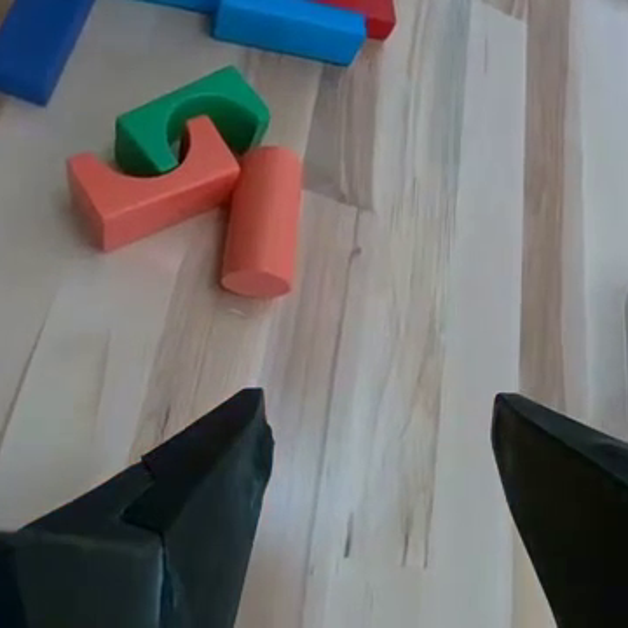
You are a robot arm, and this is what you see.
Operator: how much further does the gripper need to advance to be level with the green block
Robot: 16.4 centimeters
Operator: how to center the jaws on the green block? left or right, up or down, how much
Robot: left: 6.1 centimeters, up: 6.0 centimeters
